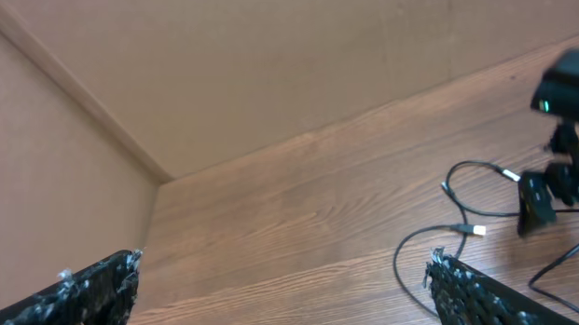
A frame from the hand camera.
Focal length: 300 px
**Question:** hey which is further back, the point at (20, 272) or the point at (120, 215)
**Answer:** The point at (120, 215).

**Question:** Please verify whether the lens is less than 80 centimetres from the point at (483, 239). True or false?
**Answer:** True.

**Question:** The point at (454, 187) and the point at (109, 244): which is further from the camera?
**Answer:** The point at (109, 244).

**Question:** What distance separates the point at (136, 44) from the camera in cm? No need to be exact. Say it as you would aloud.
**Answer:** Sixty-three centimetres.

